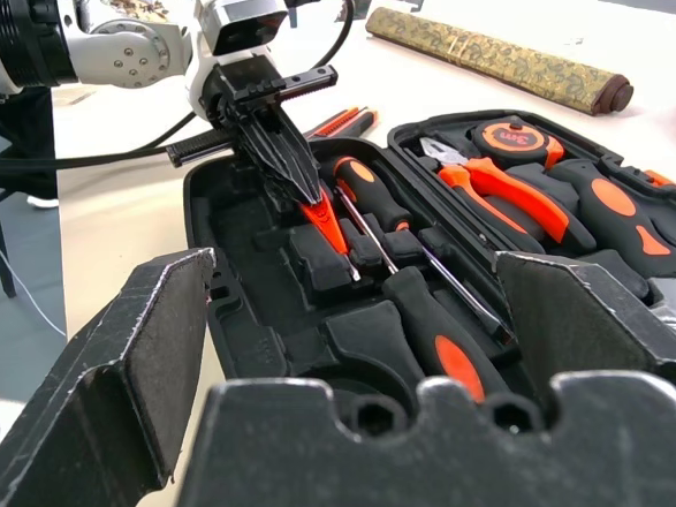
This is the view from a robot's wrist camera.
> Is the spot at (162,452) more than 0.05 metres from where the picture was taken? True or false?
True.
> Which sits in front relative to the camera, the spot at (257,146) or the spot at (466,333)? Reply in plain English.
The spot at (466,333).
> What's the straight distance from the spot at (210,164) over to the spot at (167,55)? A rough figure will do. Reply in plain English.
Straight line: 0.08 metres.
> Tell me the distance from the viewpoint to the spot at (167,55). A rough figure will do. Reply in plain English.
I'd estimate 0.31 metres.
